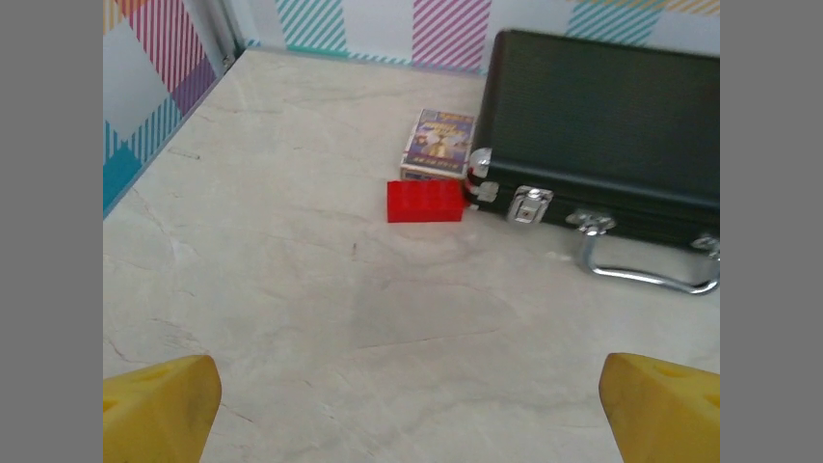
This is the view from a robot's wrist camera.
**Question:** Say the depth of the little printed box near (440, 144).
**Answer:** Its depth is about 14.0 inches.

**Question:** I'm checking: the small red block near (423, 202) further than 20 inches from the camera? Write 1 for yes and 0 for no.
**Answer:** 0

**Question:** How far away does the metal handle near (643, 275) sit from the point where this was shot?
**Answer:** I'd say 11.3 inches.

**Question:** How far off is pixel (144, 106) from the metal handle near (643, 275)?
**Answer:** They're about 20.5 inches apart.

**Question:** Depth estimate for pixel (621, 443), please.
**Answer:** 3.4 inches.

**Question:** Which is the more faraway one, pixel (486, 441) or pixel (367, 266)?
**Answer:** It's pixel (367, 266).

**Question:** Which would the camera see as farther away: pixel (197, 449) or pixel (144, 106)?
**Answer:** It would be pixel (144, 106).

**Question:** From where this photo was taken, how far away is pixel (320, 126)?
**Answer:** It's roughly 15.6 inches from the lens.

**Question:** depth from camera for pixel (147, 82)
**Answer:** Estimated at 16.4 inches.

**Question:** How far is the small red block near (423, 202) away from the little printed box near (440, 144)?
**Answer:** Around 2.8 inches.

